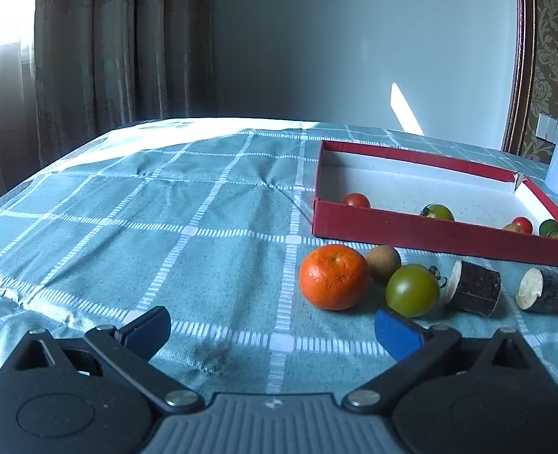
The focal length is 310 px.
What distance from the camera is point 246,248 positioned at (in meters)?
0.24

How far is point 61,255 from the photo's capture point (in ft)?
0.70

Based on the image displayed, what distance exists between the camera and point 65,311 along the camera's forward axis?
16.4 centimetres

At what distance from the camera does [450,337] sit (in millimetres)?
83

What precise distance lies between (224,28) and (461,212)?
48.42 inches

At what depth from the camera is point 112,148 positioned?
46.7cm

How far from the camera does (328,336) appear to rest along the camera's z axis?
0.17m

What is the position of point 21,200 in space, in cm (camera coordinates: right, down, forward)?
(-33.5, -3.6, 30.2)

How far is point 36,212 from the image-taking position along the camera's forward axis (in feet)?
0.90

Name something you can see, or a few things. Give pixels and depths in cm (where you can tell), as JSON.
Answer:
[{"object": "green tomato", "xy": [437, 211], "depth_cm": 24.2}, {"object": "kiwi", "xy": [383, 258], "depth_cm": 20.4}, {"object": "red tomato", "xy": [356, 199]}, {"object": "shallow red box", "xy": [440, 231], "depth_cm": 23.2}]

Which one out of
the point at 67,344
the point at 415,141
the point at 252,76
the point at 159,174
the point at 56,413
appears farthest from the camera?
the point at 252,76

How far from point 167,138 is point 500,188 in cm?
54.9

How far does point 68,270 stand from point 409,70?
116.9cm

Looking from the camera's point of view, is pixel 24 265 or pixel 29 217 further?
pixel 29 217

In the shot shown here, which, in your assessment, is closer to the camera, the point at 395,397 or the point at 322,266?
the point at 395,397

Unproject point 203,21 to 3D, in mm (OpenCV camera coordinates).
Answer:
(-317, -878, 1085)

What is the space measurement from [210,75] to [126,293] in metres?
1.26

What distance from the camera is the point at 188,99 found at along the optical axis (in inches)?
45.78
